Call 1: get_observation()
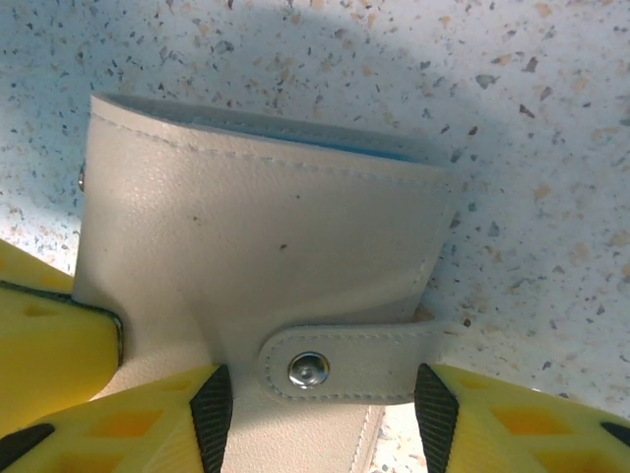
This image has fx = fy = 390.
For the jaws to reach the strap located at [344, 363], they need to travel 0.5 cm to the right, 0.6 cm up and 0.1 cm forward.
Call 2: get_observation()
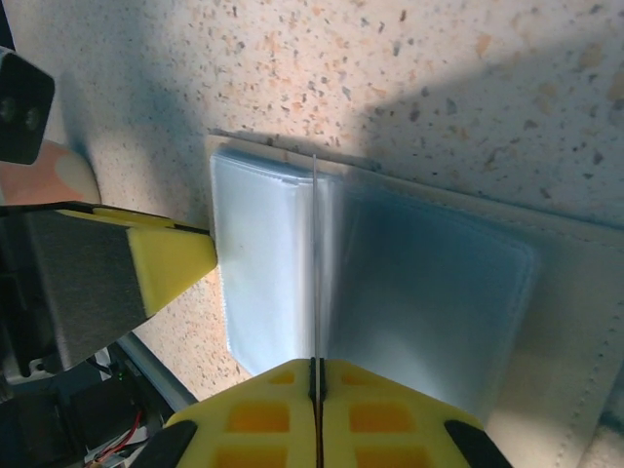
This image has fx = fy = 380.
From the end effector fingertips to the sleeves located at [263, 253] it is 5.9 cm.
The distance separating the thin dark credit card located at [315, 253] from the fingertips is 4.3 cm.
